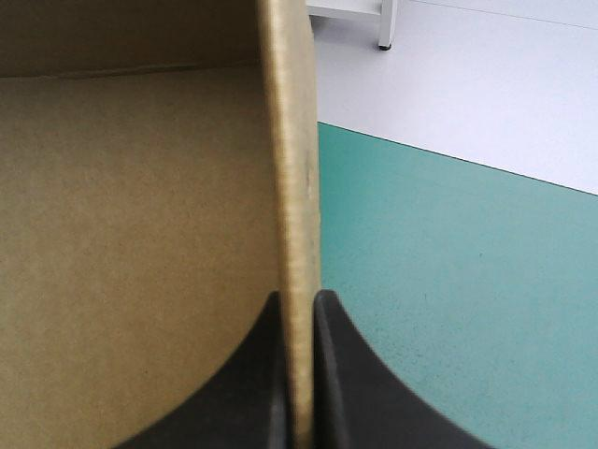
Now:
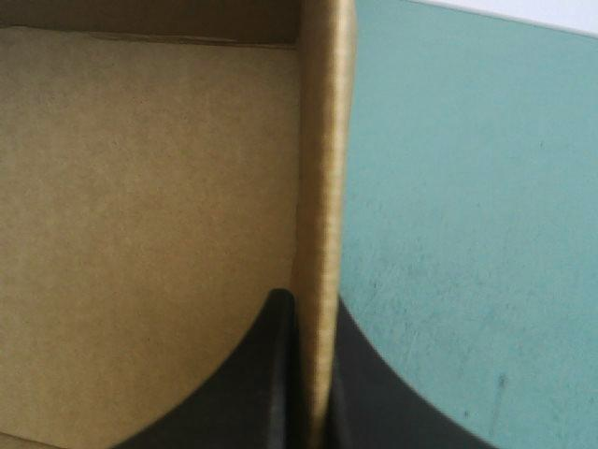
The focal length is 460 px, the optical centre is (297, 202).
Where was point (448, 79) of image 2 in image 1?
[414, 202]
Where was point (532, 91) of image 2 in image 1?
[478, 215]
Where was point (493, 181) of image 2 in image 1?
[440, 276]
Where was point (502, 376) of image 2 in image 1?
hidden
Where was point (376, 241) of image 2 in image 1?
hidden
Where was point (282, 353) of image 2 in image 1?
on the gripper
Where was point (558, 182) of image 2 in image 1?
[491, 283]
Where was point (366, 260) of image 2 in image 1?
hidden
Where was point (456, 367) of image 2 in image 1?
hidden
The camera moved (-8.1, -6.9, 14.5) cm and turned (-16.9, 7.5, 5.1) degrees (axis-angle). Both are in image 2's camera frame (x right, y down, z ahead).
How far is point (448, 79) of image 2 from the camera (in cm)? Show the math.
In image 1: (414, 202)
Lens distortion: small
Corrected for the turn = (414, 202) rotated by (16.9, -7.5, -5.1) degrees = (349, 56)
Disparity in x = 349 − 448 = -99 px
Pixels from centre = 349 − 297 = 52 px
Depth = (focal length × move right − pixels from centre × move ahead) / disparity = (460 × (-8.1) − 52 × 14.5) / (-99) = (-3726 − 754) / (-99) = -4480 / (-99) = 45.3 cm
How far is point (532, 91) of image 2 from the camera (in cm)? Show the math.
In image 1: (478, 215)
Lens distortion: small
Corrected for the turn = (478, 215) rotated by (16.9, -7.5, -5.1) degrees = (411, 65)
Disparity in x = 411 − 532 = -121 px
Pixels from centre = 411 − 297 = 114 px
Depth = (focal length × move right − pixels from centre × move ahead) / disparity = (460 × (-8.1) − 114 × 14.5) / (-121) = (-3726 − 1653) / (-121) = -5379 / (-121) = 44.5 cm
